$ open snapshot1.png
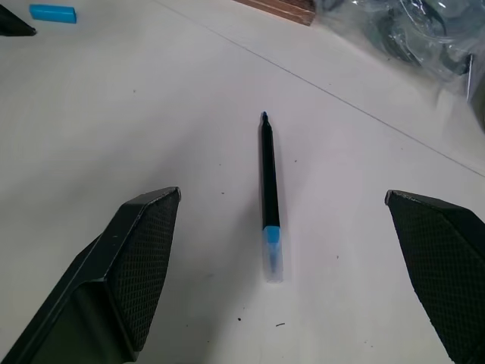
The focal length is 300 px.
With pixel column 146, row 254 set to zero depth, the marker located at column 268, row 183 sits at fourteen centimetres.
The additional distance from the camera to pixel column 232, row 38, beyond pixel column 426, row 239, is twenty-five centimetres.
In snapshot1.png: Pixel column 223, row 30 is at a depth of thirty-three centimetres.
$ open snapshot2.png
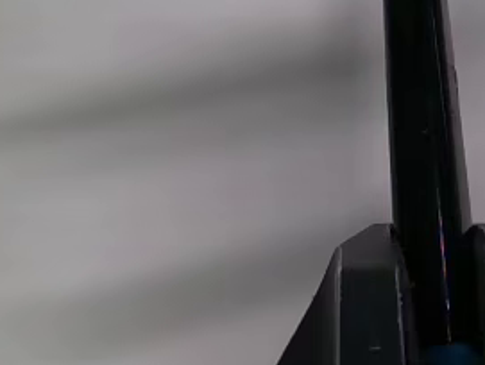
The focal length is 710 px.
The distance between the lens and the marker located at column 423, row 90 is ten centimetres.
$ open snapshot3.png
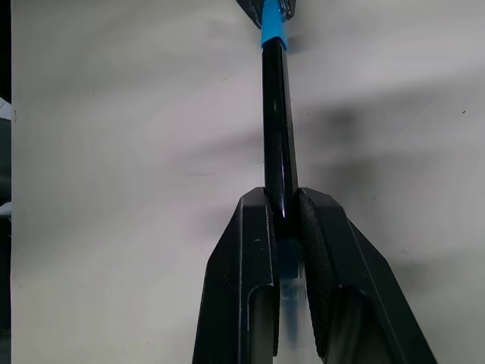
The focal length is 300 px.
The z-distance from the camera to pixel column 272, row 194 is nine centimetres.
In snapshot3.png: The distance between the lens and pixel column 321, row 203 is eight centimetres.
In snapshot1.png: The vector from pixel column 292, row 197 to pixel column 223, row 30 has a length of twenty-two centimetres.
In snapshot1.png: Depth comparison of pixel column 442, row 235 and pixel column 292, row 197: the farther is pixel column 292, row 197.
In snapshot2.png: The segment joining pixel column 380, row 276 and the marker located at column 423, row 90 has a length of four centimetres.
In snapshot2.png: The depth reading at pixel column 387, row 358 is six centimetres.
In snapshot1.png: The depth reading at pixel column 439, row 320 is seven centimetres.
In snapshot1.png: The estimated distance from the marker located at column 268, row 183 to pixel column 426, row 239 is thirteen centimetres.
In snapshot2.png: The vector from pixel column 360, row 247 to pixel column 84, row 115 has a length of eleven centimetres.
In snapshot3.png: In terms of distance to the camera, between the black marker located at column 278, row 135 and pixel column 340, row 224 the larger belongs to the black marker located at column 278, row 135.
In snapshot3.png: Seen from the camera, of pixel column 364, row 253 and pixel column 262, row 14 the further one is pixel column 262, row 14.
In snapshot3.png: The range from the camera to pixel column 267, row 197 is nine centimetres.
